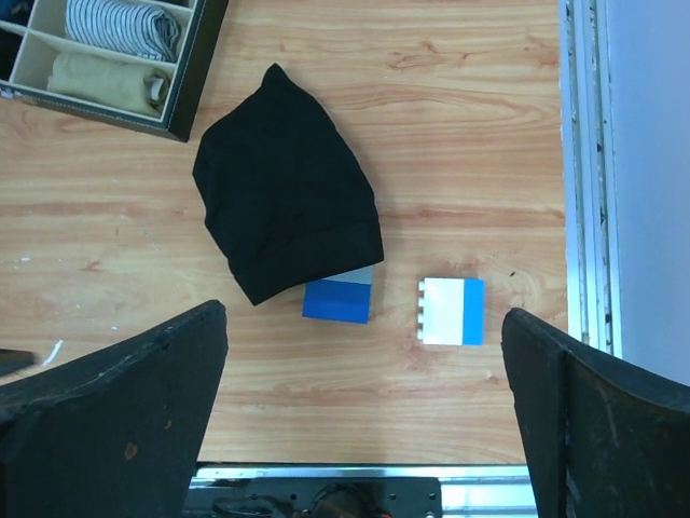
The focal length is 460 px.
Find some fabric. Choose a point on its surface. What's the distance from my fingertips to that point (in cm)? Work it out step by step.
Where the fingertips would meet: pixel (363, 312), depth ≈ 14.9 cm
Fabric: pixel (115, 83), depth ≈ 45.4 cm
Ahead = object depth - fingertip depth = 45.4 - 14.9 = 30.5 cm
Right of the fingertips ≈ -25.8 cm
Down from the fingertips ≈ -18.9 cm
Distance = √(ahead² + right² + down²) = √(30.5² + (-25.8)² + (-18.9)²) = 44.2 cm
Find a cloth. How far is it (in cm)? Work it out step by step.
Position in the image: (284, 186)
Edges: (208, 229), (350, 150)
Apparent span = √((350 - 208)² + (229 - 150)²) = 162 px
Real span ≈ 16.5 cm
Distance = focal length · real span / apparent span = 460 · 16.5 / 162 = 46.9 cm
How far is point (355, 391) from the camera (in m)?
0.478
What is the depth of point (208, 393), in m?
0.130
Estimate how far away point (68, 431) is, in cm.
7.3
